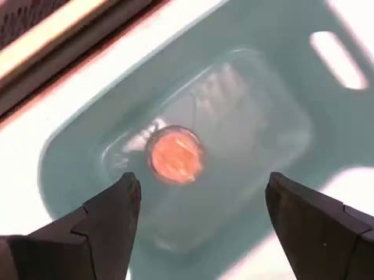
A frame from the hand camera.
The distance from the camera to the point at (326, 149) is twenty-two centimetres.
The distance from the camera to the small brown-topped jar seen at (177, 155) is fifteen centimetres.
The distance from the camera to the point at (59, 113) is twenty centimetres.
